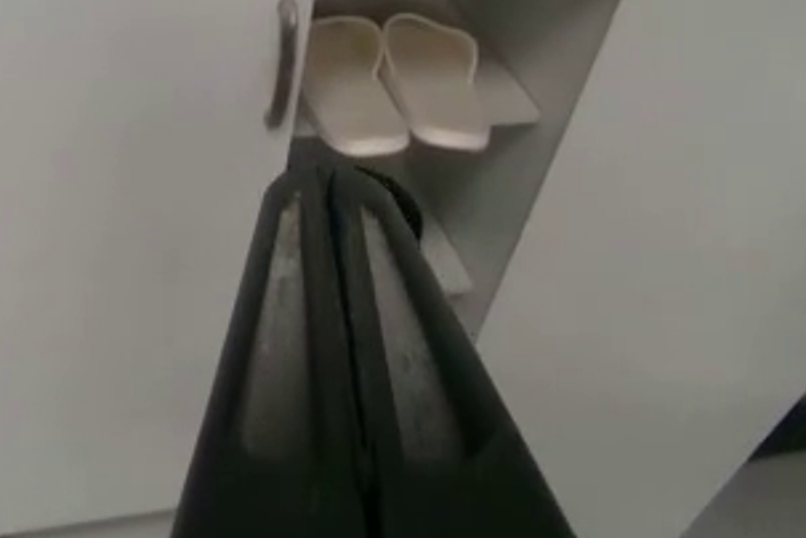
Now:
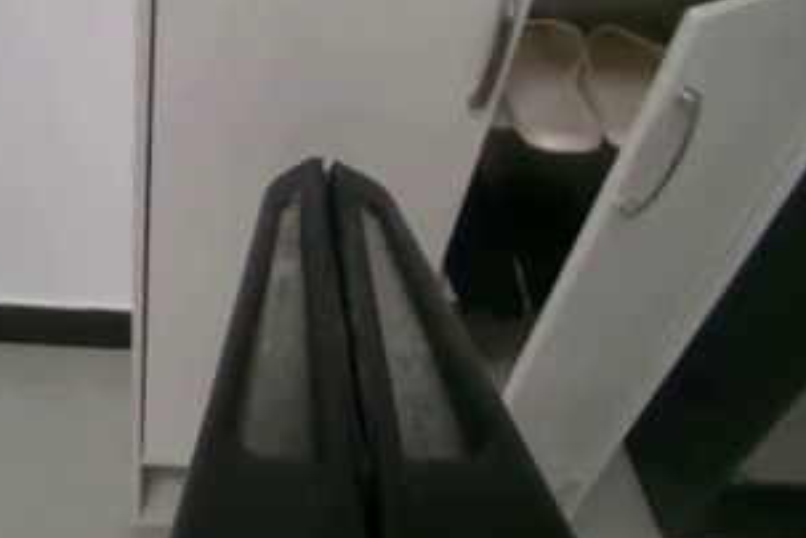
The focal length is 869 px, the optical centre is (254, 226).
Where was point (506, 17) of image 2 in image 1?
[289, 26]
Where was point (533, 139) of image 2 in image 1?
[340, 146]
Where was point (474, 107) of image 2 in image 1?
[271, 126]
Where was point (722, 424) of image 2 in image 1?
hidden
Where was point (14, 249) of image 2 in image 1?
out of view
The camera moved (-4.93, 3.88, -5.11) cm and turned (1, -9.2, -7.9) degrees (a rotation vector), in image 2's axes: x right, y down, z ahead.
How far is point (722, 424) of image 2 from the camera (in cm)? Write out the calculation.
Match in image 1: hidden, so can't triangulate
Depth by eye ≈ 106.5 cm
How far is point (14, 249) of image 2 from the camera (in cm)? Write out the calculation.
Match in image 1: out of view, so can't triangulate
Depth by eye ≈ 118.2 cm
